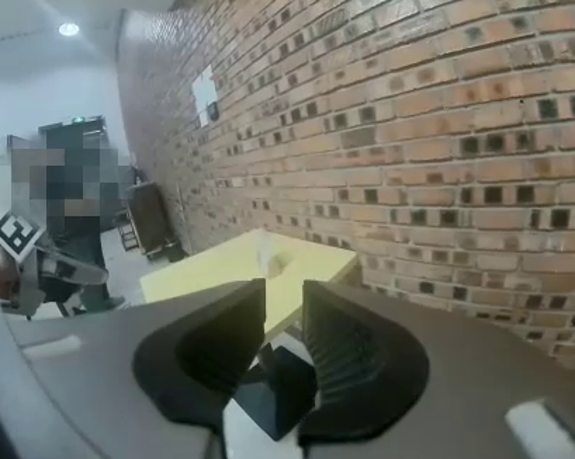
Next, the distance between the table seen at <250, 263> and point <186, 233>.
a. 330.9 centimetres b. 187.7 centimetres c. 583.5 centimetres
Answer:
b. 187.7 centimetres
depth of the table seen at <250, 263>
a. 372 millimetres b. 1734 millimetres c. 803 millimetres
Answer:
c. 803 millimetres
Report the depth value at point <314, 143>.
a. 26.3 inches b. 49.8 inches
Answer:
a. 26.3 inches
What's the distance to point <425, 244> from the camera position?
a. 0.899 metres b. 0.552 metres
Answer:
b. 0.552 metres
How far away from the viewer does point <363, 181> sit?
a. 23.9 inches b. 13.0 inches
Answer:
a. 23.9 inches
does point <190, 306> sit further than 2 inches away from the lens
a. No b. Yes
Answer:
b. Yes
